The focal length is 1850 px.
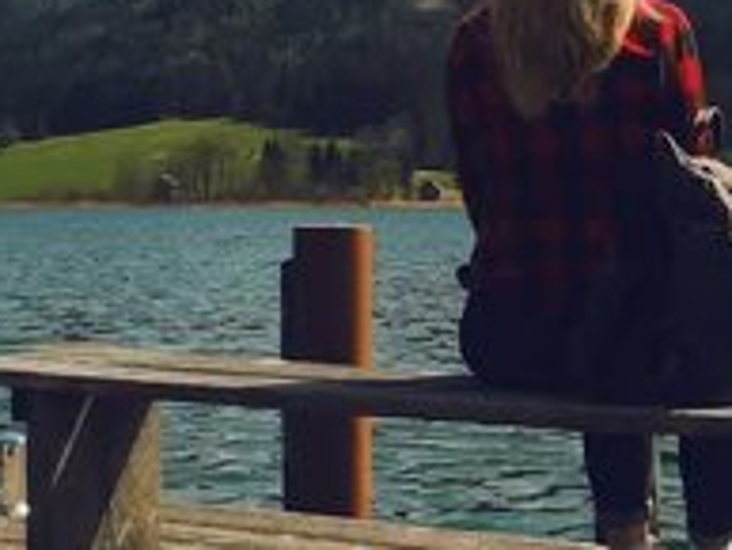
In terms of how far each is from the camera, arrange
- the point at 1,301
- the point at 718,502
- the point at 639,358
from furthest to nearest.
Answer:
the point at 1,301 > the point at 718,502 > the point at 639,358

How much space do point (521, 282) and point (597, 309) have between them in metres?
0.56

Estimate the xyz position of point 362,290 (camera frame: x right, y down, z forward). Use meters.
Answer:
(-0.03, 0.10, 12.68)

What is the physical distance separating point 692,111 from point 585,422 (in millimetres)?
1361

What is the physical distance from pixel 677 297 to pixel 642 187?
0.66 m

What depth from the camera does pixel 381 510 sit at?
955 inches

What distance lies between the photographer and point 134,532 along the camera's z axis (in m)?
8.64

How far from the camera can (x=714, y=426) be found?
21.4ft

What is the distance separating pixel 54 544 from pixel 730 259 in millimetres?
3405

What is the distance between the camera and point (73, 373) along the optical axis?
7899 millimetres

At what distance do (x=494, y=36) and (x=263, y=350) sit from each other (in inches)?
1609

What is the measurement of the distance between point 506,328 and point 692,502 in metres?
1.29

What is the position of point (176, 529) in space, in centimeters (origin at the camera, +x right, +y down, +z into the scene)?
(-110, 147, 1080)

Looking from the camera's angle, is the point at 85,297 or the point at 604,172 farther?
the point at 85,297

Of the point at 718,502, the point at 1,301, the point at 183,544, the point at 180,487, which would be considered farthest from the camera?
the point at 1,301

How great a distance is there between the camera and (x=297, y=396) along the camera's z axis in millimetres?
7230

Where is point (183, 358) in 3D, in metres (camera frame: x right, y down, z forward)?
(-0.86, 0.39, 8.74)

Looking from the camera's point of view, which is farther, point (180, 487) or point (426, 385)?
point (180, 487)

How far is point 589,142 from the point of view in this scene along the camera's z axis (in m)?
7.31

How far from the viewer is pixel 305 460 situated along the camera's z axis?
13.1 meters

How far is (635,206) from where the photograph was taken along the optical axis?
727 cm

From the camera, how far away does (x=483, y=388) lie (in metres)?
7.36
